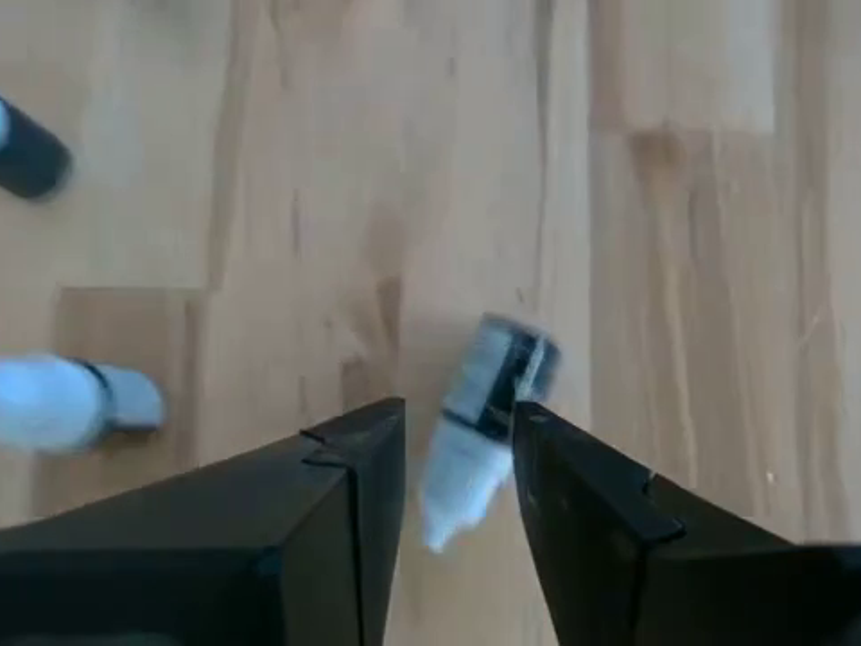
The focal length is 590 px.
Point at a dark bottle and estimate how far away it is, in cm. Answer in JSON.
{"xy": [494, 375], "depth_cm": 11.5}
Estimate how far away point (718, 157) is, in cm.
14.0
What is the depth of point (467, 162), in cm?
14.6
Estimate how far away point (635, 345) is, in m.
0.133
